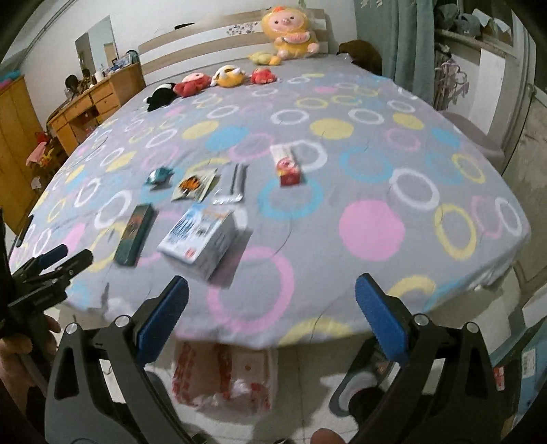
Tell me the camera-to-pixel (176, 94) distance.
90.1 cm
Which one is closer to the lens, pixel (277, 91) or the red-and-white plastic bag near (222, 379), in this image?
the red-and-white plastic bag near (222, 379)
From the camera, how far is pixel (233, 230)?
26.2 cm
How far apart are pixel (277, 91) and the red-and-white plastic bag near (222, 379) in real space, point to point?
99.7 cm
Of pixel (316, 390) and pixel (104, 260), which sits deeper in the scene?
pixel (316, 390)
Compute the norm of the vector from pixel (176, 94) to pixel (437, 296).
128.7 cm
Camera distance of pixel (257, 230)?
28.2 cm
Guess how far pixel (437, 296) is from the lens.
20.0 cm
